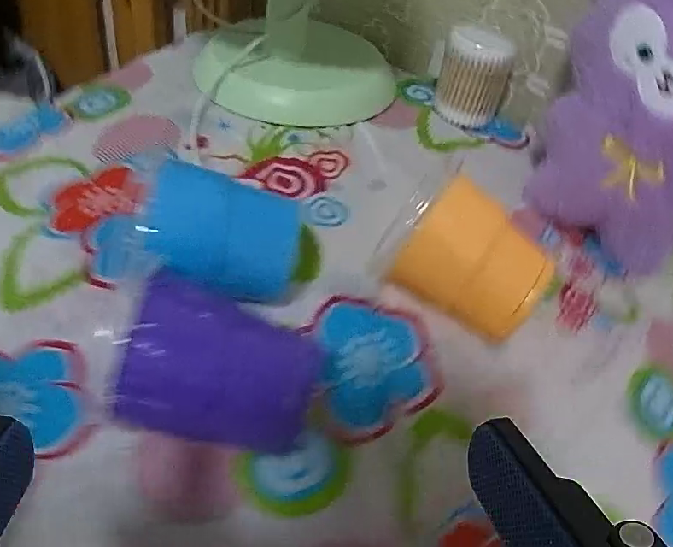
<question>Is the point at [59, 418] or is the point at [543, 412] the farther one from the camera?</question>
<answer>the point at [543, 412]</answer>
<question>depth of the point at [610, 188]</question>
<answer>12.2 inches</answer>
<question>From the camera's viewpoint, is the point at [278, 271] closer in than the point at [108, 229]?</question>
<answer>yes</answer>
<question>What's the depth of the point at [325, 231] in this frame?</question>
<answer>12.5 inches</answer>
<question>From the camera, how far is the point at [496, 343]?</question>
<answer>11.1 inches</answer>
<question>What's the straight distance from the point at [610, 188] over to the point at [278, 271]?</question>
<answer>8.9 inches</answer>
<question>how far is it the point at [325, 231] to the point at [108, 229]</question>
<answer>5.1 inches</answer>
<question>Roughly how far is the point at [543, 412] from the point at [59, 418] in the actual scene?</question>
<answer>9.5 inches</answer>
